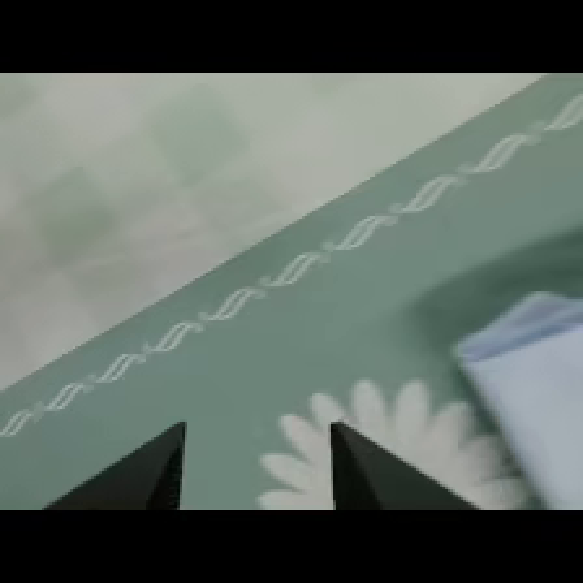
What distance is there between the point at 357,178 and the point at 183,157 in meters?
0.089

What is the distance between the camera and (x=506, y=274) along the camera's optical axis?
0.889 feet

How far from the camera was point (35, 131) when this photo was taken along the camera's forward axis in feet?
1.057

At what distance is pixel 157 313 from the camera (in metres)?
0.307

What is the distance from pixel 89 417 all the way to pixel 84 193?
4.67 inches

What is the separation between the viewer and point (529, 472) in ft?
0.882

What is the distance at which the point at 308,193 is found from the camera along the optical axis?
0.946 ft

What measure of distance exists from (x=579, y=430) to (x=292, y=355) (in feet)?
0.424

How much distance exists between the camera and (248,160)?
0.296 meters

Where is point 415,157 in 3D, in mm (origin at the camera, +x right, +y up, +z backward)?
(75, 77, -278)

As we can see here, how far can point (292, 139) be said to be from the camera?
289 mm

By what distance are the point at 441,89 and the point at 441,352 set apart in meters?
0.120

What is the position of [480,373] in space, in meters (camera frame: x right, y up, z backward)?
(0.103, -0.022, -0.271)

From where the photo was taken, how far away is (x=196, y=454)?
0.300 meters

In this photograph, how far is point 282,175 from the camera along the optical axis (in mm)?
291

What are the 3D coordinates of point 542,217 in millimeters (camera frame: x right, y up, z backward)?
(129, 48, -267)

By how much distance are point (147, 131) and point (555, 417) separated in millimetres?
239
